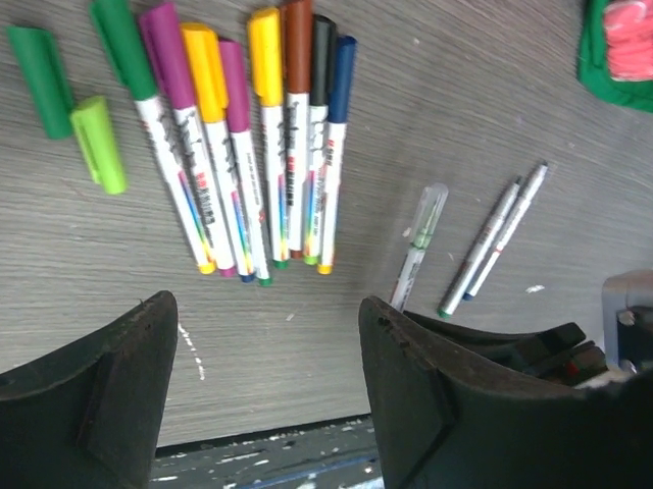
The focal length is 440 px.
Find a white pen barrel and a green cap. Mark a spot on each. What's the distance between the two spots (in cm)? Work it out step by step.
White pen barrel: pixel (271, 112), depth ≈ 21.4 cm
Green cap: pixel (34, 45), depth ≈ 15.6 cm
Gap across the image ≈ 8.5 cm
Depth gap = 21.4 - 15.6 = 5.8 cm
Distance = √(gap across the image² + depth gap²) = √(8.5² + 5.8²) = 10.3 cm
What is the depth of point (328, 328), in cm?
33.2
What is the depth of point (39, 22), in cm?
16.3
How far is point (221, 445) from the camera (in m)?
0.346
